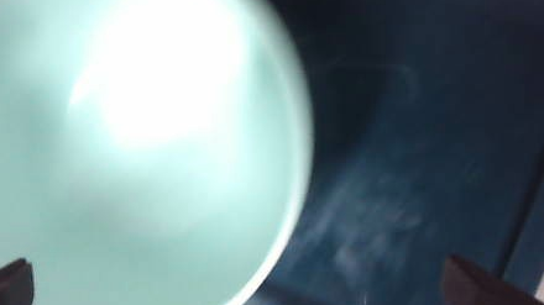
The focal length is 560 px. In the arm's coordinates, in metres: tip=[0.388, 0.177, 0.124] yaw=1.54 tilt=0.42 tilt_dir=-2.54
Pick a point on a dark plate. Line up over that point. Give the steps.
Dark plate: at (450, 120)
Spot straight below the gripper: (271, 243)
Gap right in the picture ≈ 0.052 m
Gap up in the picture ≈ 0.036 m
Picture right, in the arm's axes = (cos(yaw), sin(yaw)) = (cos(1.54), sin(1.54)) = (0.031, 1.000)
Picture up, in the arm's axes = (-sin(yaw), cos(yaw)) = (-1.000, 0.031)
Move = gap right × picture right + gap up × picture up = 0.052 × (0.031, 1.000) + 0.036 × (-1.000, 0.031) = (-0.034, 0.053) m
New position = tip + move = (0.388, 0.177) + (-0.034, 0.053) = (0.354, 0.230) m
Length of the move = √((-0.034)² + 0.053²) = 0.063 m
Lined up before moving (within 0.02 m)? 0.063 ≥ 0.02, so no
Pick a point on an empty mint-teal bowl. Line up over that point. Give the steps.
Empty mint-teal bowl: at (110, 145)
Spot straight below the gripper: (271, 243)
Gap right in the picture ≈ -0.074 m
Gap up in the picture ≈ 0.024 m
Picture right, in the arm's axes = (cos(yaw), sin(yaw)) = (cos(1.54), sin(1.54)) = (0.031, 1.000)
Picture up, in the arm's axes = (-sin(yaw), cos(yaw)) = (-1.000, 0.031)
Move = gap right × picture right + gap up × picture up = -0.074 × (0.031, 1.000) + 0.024 × (-1.000, 0.031) = (-0.026, -0.073) m
New position = tip + move = (0.388, 0.177) + (-0.026, -0.073) = (0.362, 0.104) m
Length of the move = √((-0.026)² + (-0.073)²) = 0.077 m
Lined up before moving (within 0.02 m)? 0.077 ≥ 0.02, so no
